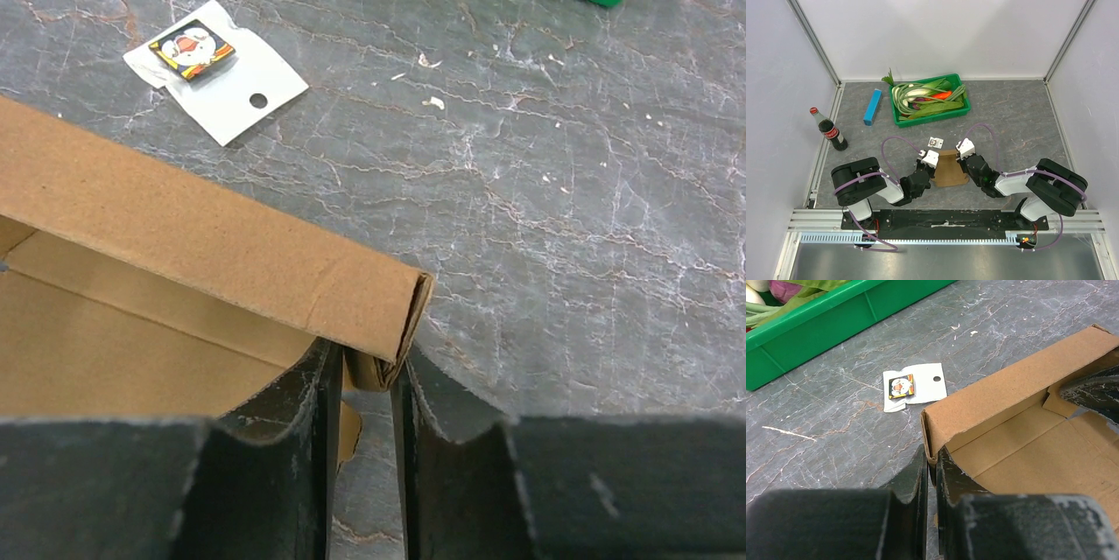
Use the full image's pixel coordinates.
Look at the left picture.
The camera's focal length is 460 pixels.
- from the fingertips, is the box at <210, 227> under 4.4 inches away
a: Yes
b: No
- a
